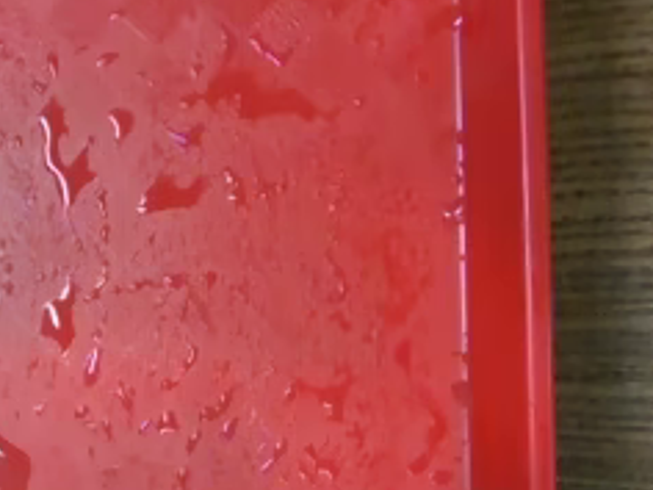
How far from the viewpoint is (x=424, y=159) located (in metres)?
0.170

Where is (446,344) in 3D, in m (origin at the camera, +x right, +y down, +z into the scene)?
(0.021, 0.018, 0.168)

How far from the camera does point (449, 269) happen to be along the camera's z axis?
16.8cm

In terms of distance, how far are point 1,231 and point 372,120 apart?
8.2 cm

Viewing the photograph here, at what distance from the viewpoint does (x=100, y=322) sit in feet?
0.595

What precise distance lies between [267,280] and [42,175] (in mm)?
54

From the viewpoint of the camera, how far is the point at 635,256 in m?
0.164

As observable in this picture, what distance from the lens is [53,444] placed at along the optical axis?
0.598 feet

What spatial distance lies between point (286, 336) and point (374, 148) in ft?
0.129

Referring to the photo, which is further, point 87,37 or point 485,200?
point 87,37

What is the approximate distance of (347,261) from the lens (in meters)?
0.172

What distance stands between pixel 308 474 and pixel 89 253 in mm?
63

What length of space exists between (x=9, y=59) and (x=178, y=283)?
0.063 metres

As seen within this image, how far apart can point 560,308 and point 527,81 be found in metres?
0.040

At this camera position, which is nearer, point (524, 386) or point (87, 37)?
point (524, 386)

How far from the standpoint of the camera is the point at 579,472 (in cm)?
16.3

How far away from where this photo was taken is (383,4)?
0.173 m

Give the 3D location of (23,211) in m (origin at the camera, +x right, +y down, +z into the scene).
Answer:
(-0.065, -0.007, 0.186)

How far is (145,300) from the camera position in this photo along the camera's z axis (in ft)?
0.590

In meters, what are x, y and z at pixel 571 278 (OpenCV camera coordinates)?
(0.042, 0.006, 0.165)
